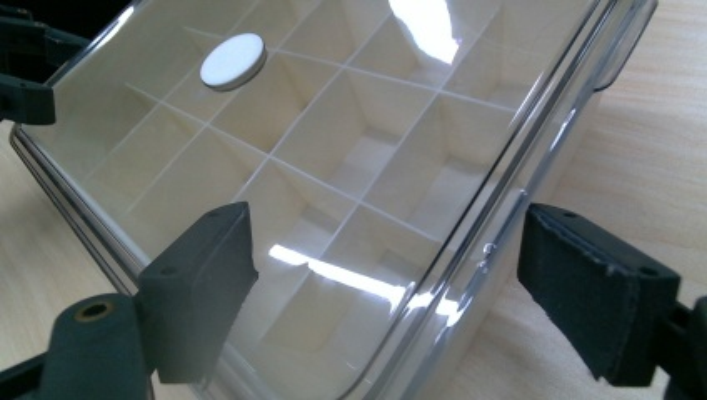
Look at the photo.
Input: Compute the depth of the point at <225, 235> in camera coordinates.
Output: Looking through the camera, the point at <225, 235> is about 8 cm away.
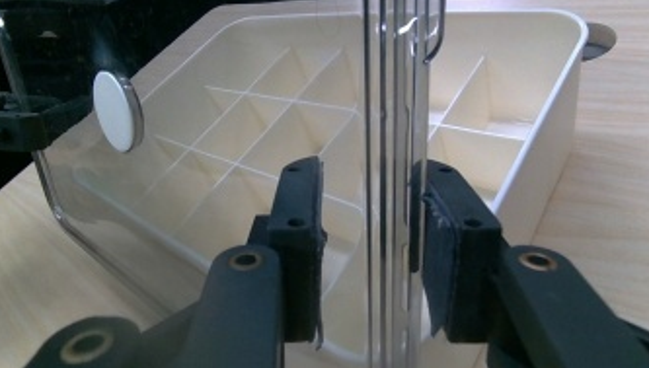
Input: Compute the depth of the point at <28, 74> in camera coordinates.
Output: Looking through the camera, the point at <28, 74> is about 27 cm away.
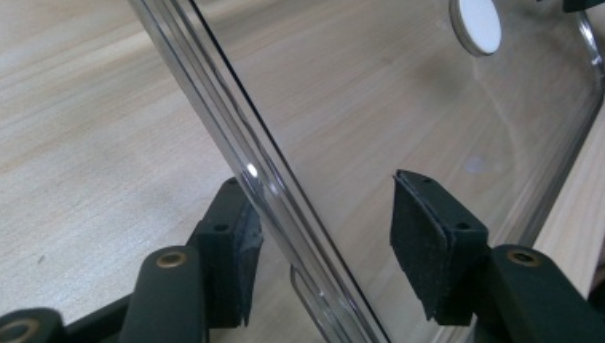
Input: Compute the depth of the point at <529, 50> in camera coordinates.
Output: Looking through the camera, the point at <529, 50> is about 26 cm away.
